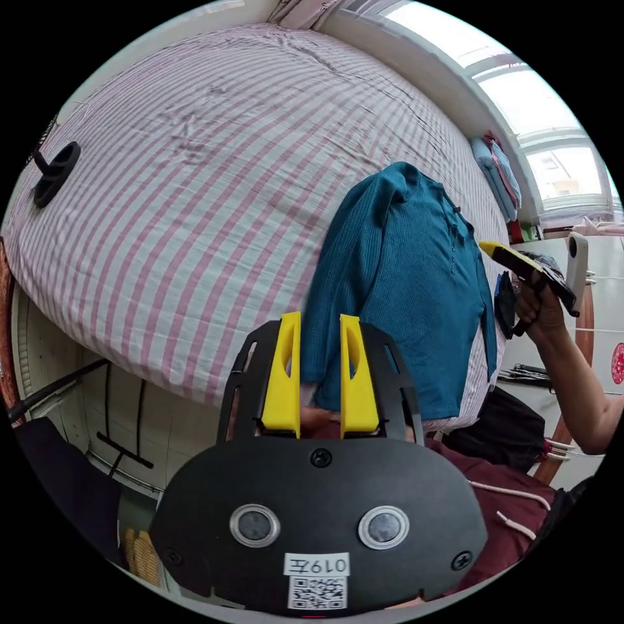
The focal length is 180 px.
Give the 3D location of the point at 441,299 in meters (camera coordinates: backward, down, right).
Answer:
(-0.392, -0.038, 0.315)

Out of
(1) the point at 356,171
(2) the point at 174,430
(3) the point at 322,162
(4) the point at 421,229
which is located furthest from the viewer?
(2) the point at 174,430

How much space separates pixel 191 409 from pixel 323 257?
918mm

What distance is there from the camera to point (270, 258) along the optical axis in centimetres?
24.9

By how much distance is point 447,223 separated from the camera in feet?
1.35

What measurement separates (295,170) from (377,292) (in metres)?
0.25

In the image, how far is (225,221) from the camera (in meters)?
0.22

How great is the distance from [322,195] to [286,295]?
0.18 meters

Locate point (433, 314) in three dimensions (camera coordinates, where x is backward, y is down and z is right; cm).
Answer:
(-38.0, -0.3, 28.0)

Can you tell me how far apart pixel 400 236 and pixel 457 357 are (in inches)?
15.97

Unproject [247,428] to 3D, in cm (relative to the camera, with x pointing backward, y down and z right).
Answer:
(-5.9, 4.3, -2.5)

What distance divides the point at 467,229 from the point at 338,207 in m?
0.55

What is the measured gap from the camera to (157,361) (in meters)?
0.18

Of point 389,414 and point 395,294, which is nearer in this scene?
point 389,414

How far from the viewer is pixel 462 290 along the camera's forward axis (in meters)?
0.44

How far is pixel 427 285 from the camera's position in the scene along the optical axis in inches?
14.42

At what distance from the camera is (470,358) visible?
501 mm

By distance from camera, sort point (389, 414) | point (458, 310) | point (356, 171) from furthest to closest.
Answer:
point (458, 310) → point (356, 171) → point (389, 414)

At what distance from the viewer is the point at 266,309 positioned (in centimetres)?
24.5

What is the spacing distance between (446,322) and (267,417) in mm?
498

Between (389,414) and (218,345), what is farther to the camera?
(218,345)

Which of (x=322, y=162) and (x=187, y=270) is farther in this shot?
(x=322, y=162)

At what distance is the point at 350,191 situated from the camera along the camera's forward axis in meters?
0.29
